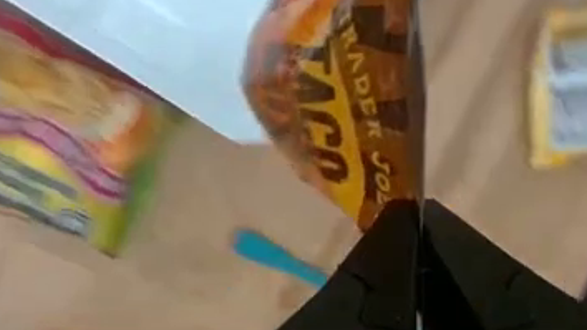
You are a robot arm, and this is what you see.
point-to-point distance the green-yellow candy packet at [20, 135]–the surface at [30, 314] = 13 cm.
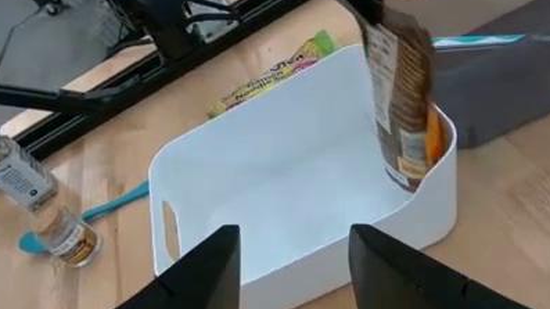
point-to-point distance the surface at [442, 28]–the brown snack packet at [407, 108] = 20 cm.
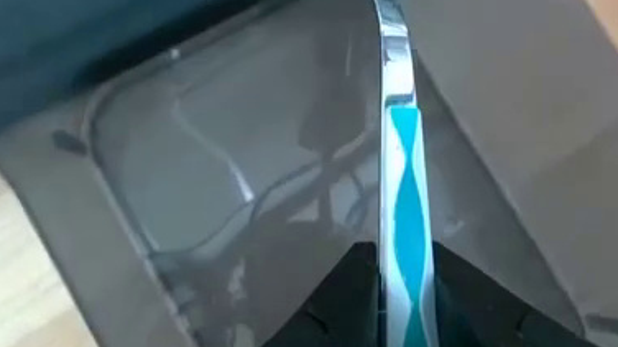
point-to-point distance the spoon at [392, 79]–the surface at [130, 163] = 12 cm.
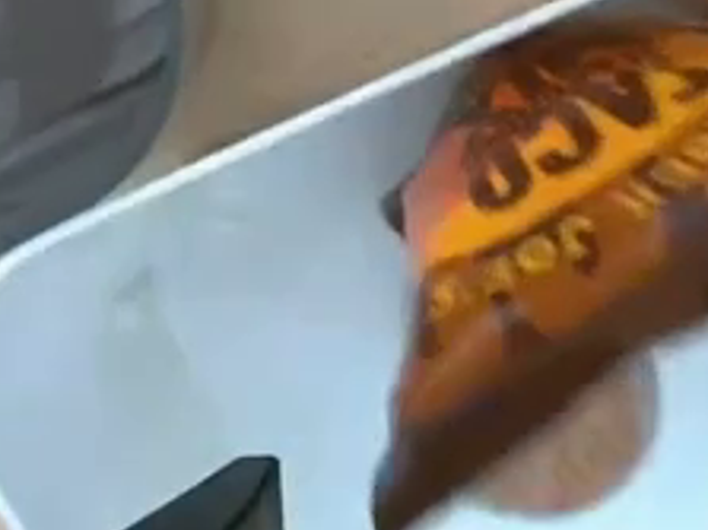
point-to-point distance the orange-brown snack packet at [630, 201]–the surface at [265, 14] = 12 cm.
